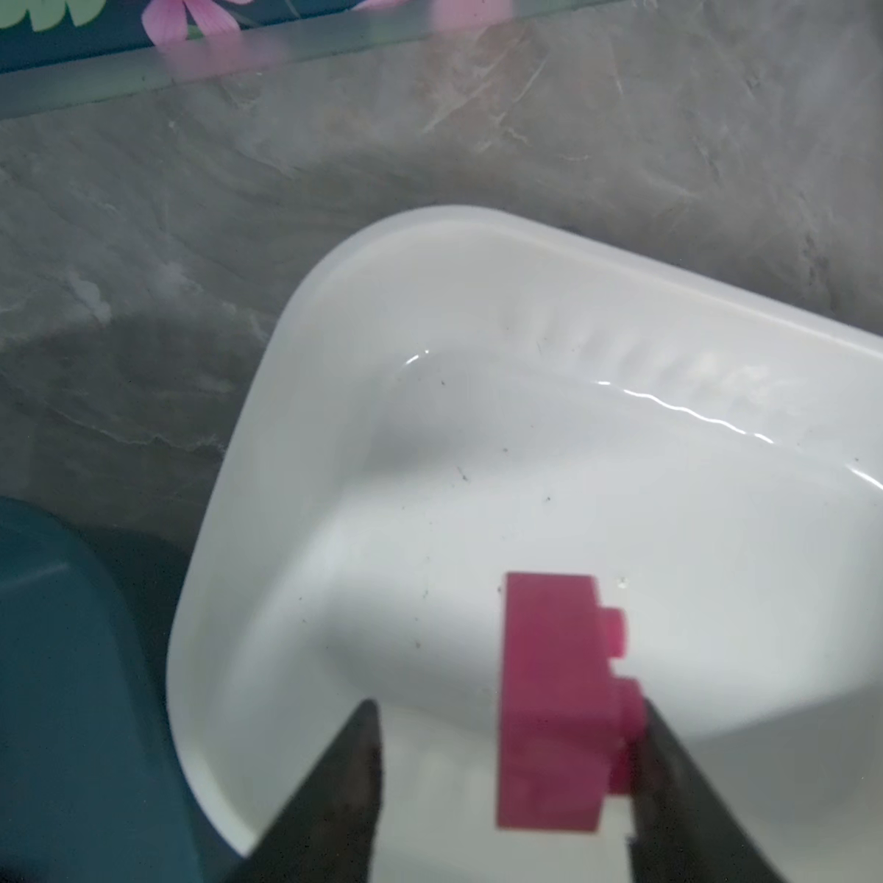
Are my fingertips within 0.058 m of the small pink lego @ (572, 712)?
yes

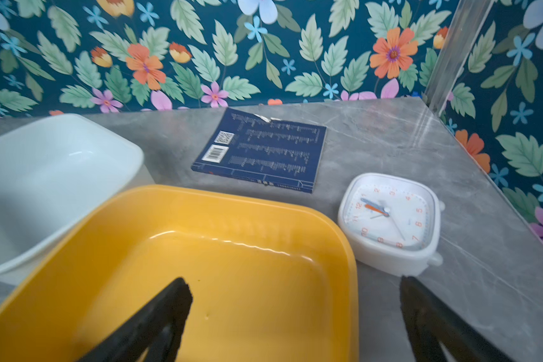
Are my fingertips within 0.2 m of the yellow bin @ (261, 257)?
yes

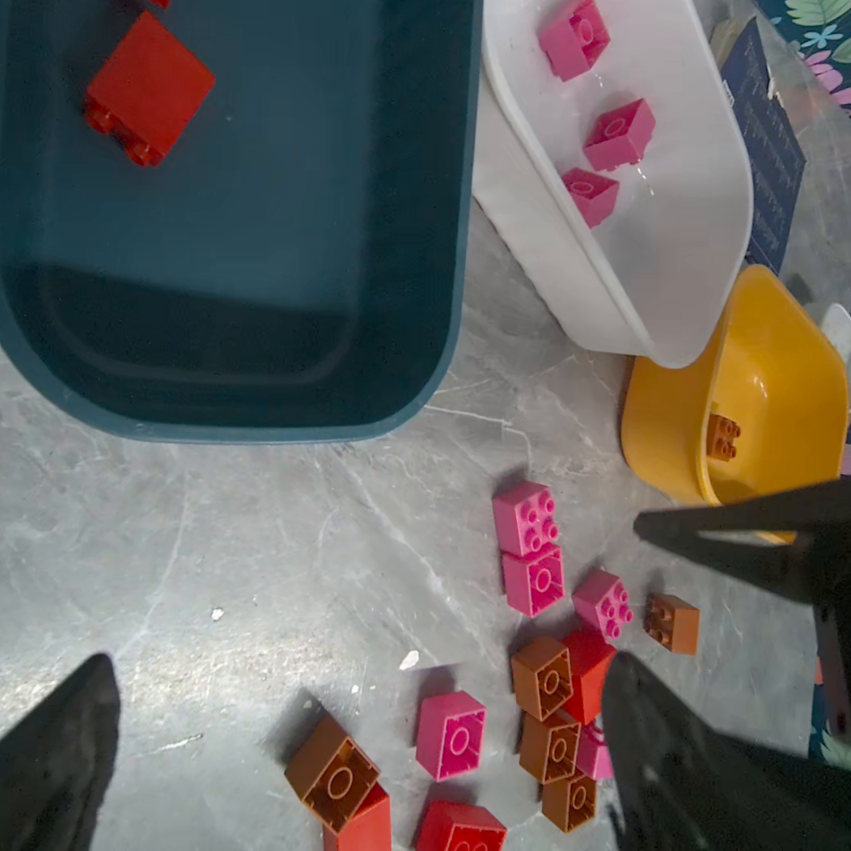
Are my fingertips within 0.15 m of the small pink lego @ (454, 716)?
no

